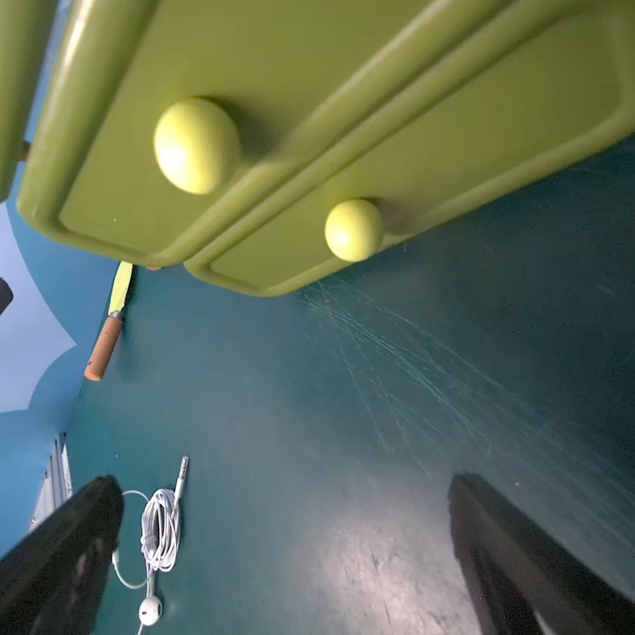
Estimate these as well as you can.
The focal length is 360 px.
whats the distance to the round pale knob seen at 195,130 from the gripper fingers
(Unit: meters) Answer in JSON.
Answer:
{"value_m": 0.096}
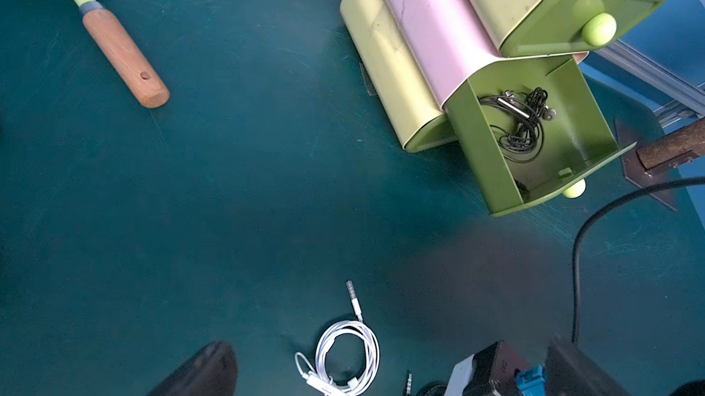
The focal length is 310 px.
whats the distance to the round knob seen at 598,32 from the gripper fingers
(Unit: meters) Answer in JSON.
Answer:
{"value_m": 0.270}
